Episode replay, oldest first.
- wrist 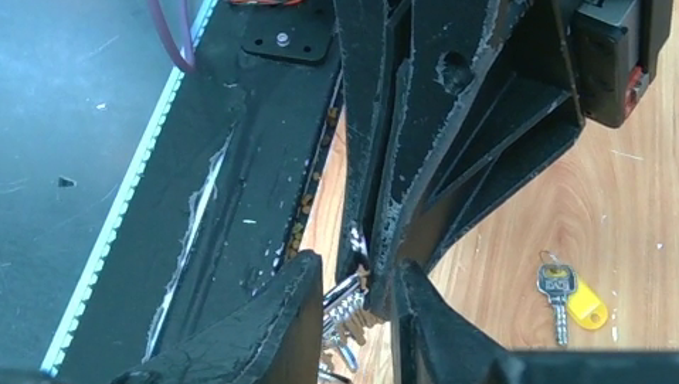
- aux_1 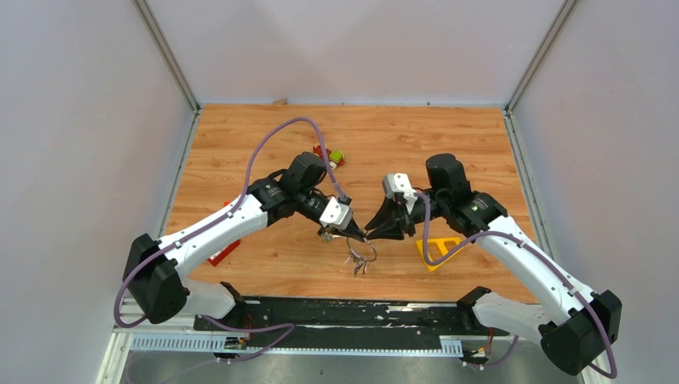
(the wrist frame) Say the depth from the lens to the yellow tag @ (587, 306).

About 0.376 m

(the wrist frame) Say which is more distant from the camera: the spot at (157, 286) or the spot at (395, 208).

The spot at (157, 286)

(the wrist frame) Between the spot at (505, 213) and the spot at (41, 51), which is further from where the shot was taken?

The spot at (41, 51)

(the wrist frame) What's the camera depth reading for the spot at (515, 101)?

About 0.153 m

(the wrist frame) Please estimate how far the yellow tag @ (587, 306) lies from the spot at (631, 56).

About 0.276 m

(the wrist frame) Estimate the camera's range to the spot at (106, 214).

About 0.440 m

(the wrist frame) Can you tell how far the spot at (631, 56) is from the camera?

About 0.138 m

